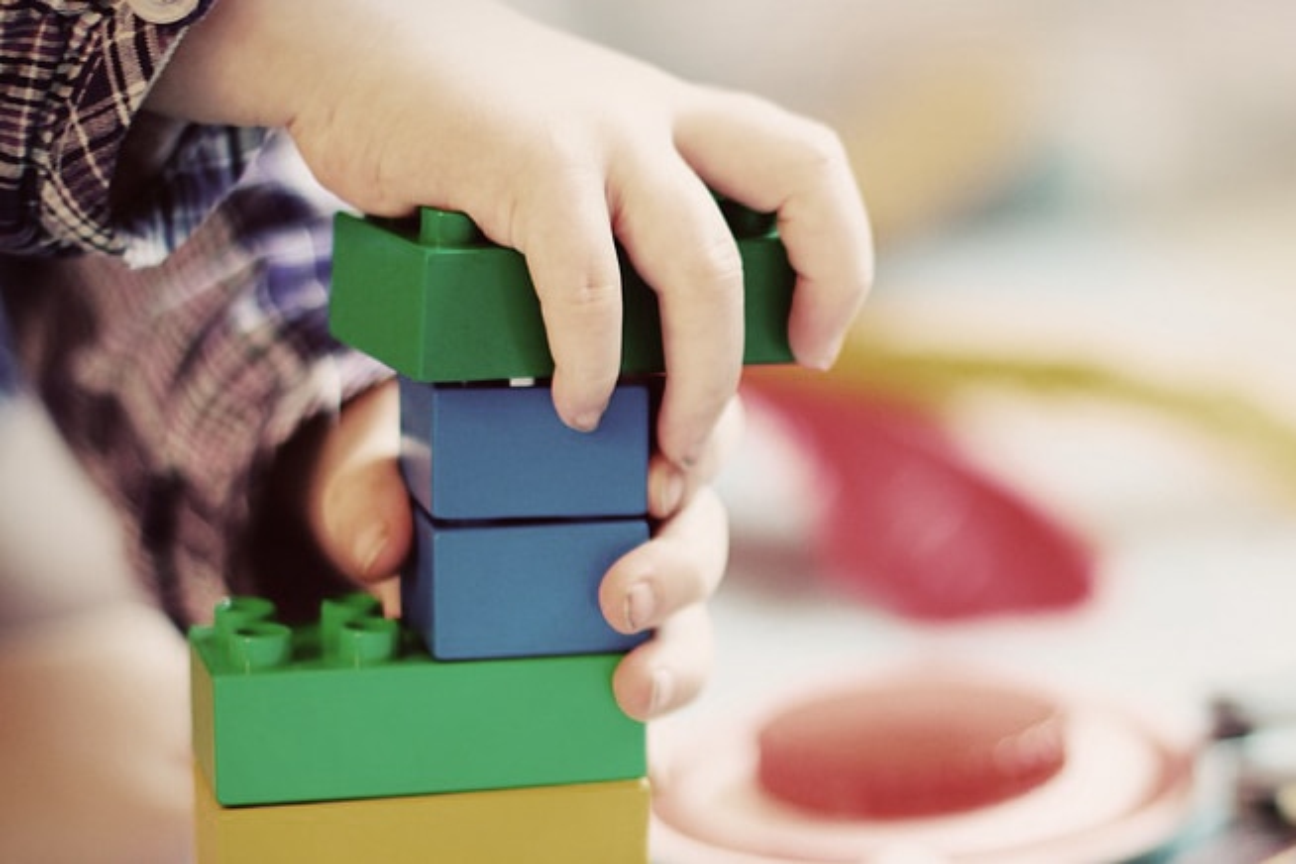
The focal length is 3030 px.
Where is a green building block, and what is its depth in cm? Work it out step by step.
Location: (496, 302)
Endpoints: (333, 298), (789, 302)
Apparent span = √((789 - 333)² + (302 - 298)²) = 456 px
Physical span ≈ 6.4 cm
Distance from the camera = focal length × physical span / apparent span = 3030 × 6.4 / 456 = 42.5 cm
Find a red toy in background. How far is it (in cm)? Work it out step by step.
Location: (918, 510)
Endpoints: (744, 391), (1073, 605)
Apparent span = √((1073 - 744)² + (605 - 391)²) = 392 px
Physical span ≈ 9.5 cm
Distance from the camera = focal length × physical span / apparent span = 3030 × 9.5 / 392 = 73.4 cm
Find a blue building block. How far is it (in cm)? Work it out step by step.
Location: (522, 454)
Endpoints: (401, 444), (647, 464)
Apparent span = √((647 - 401)² + (464 - 444)²) = 247 px
Physical span ≈ 3.5 cm
Distance from the camera = focal length × physical span / apparent span = 3030 × 3.5 / 247 = 42.9 cm
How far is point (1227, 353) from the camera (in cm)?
76.7
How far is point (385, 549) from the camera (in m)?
0.451
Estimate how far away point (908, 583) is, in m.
0.720
